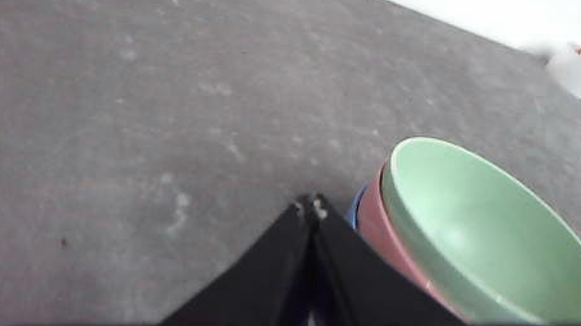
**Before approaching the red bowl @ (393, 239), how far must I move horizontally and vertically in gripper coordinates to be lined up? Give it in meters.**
In the gripper's frame, pointing the fingers straight at the red bowl @ (393, 239) calls for a shift of 0.044 m to the right and 0.109 m down.

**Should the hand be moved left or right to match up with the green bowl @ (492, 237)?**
Right.

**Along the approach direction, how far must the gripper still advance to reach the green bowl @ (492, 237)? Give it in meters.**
0.241 m more.

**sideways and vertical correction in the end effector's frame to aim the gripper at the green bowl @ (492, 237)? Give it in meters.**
Move the gripper 0.130 m to the right and 0.169 m down.

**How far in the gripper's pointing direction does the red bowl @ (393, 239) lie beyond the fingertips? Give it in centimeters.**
I'd say 15.0 cm.

